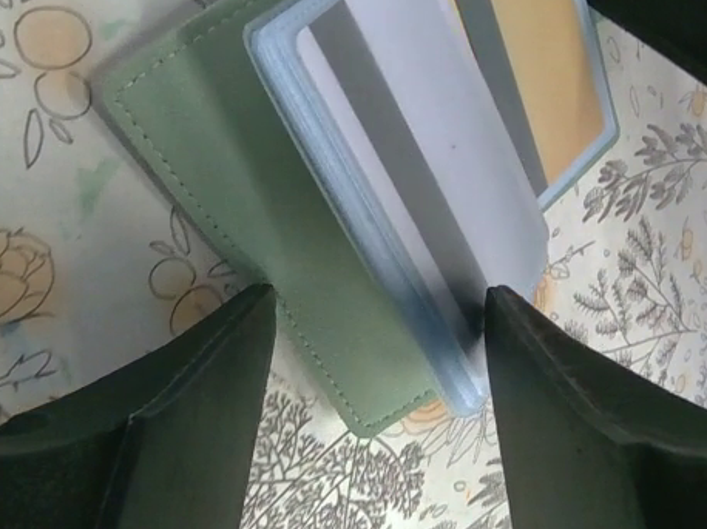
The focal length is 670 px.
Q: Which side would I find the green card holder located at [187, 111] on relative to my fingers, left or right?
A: left
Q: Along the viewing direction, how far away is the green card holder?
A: 127 mm
